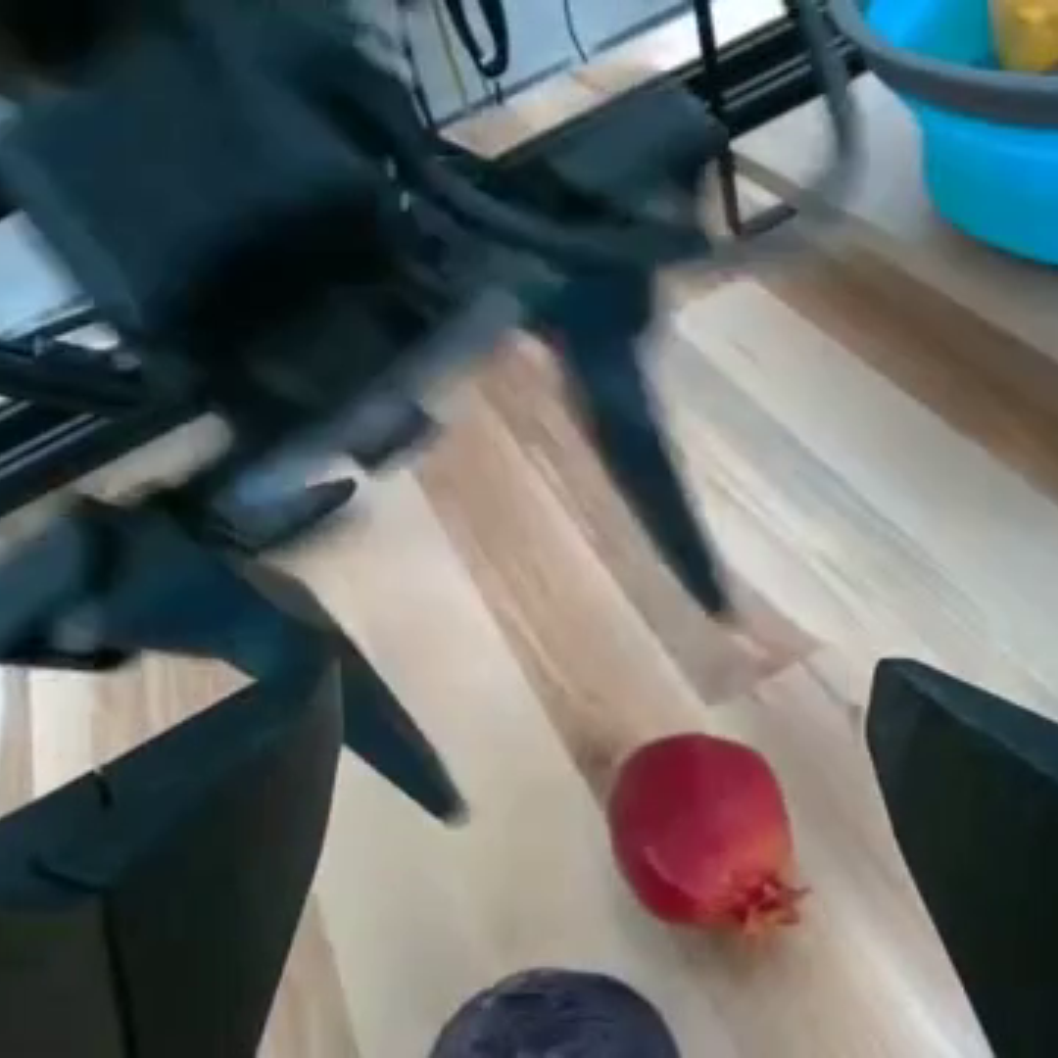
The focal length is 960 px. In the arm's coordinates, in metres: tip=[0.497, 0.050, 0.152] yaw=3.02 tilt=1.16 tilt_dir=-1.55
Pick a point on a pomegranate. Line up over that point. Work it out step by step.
Pomegranate: pixel (703, 830)
Where the gripper would land: below the image
Error right in the image ≈ -0.004 m
Error up in the image ≈ 0.043 m
Image right, in the arm's axes = (cos(yaw), sin(yaw)) = (cos(3.02), sin(3.02)) = (-0.993, 0.121)
Image up, in the arm's axes = (-sin(yaw), cos(yaw)) = (-0.121, -0.993)
Move = error right × image right + error up × image up = -0.004 × (-0.993, 0.121) + 0.043 × (-0.121, -0.993) = (-0.001, -0.043) m
Goal = tip + move = (0.497, 0.050) + (-0.001, -0.043) = (0.496, 0.007) m
Length of the move = √((-0.001)² + (-0.043)²) = 0.043 m
Lined up before the move (within 0.02 m)? 0.043 ≥ 0.02, so no
